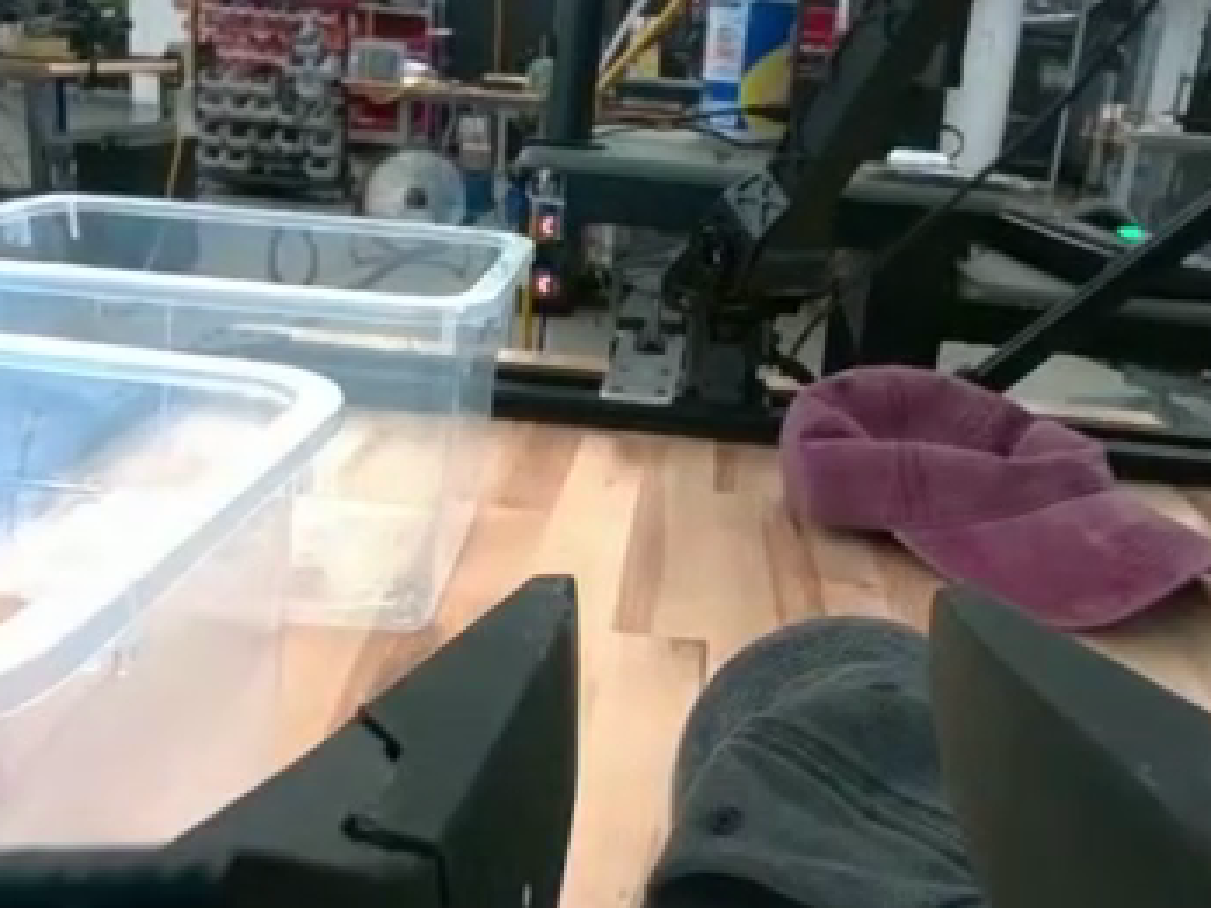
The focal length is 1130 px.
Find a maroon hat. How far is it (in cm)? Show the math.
Location: (923, 460)
Endpoints: (790, 407), (1192, 582)
Span in pixels = √((1192 − 790)² + (582 − 407)²) = 438 px
Physical span ≈ 26.0 cm
Depth = focal length × physical span / span in pixels = 1130 × 26.0 / 438 = 67.1 cm
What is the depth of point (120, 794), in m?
0.25
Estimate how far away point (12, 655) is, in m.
0.19
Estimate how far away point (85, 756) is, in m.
0.23
